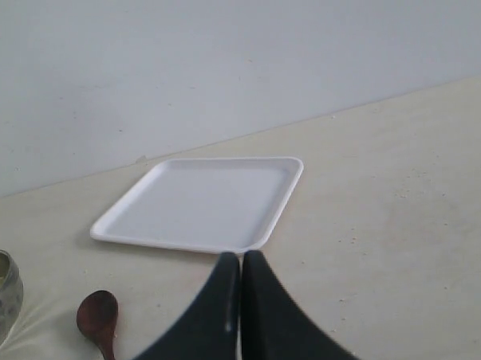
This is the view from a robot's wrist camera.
**Find the left/right offset of the tray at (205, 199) relative to the tips of the gripper. Answer in cm. Round it.**
Roughly 5 cm left.

**In the end effector's frame, what's the up/down move from the current aim to the spoon (cm)? Round it.**
19 cm down.

**How far forward, along the gripper's axis, is the spoon from the tips of the jaws (cm)? Round it.**
Around 22 cm forward.

**How big is the sideways gap from the hand to the spoon, and which way (cm)? Round it.**
Roughly 14 cm left for the spoon.

